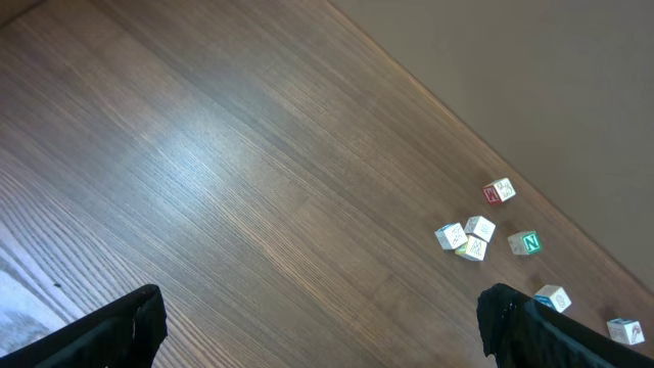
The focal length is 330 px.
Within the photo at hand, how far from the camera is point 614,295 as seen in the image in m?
0.56

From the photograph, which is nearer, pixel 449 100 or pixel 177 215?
pixel 177 215

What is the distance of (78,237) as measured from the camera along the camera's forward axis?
0.41 metres

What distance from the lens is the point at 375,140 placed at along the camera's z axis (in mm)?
531

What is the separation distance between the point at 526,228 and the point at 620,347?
56.9 centimetres

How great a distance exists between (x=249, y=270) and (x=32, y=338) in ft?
0.84

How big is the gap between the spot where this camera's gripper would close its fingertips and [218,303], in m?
0.39

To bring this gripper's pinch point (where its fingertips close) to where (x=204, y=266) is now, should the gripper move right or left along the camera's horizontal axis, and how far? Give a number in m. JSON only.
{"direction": "left", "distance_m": 0.162}

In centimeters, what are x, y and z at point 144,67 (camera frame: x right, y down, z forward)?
(-26.8, -17.0, 48.1)

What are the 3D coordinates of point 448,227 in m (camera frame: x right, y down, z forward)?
(0.179, 0.064, 0.494)

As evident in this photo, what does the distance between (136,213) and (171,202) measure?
0.04 m

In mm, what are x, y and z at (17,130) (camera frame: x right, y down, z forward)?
(-405, -71, 429)

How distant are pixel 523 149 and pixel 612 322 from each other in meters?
0.32

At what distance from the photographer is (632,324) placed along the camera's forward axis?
517 mm

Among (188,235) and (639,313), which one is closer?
(188,235)

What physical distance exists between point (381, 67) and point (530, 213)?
1.165 feet

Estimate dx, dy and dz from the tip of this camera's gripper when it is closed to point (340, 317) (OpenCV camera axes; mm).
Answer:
(19, 150, 364)

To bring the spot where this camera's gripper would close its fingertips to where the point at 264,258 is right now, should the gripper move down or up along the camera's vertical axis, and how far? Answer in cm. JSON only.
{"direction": "down", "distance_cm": 6.7}

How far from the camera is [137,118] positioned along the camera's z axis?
46.3 cm

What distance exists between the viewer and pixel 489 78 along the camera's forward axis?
0.49 metres

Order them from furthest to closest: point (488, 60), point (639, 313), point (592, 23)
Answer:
point (639, 313) → point (488, 60) → point (592, 23)

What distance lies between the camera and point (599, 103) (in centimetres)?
42.5

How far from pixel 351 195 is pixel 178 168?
0.25m

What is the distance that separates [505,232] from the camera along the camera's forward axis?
0.54 metres

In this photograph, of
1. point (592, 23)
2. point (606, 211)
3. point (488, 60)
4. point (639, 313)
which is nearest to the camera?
point (592, 23)

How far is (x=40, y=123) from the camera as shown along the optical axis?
17.16 inches
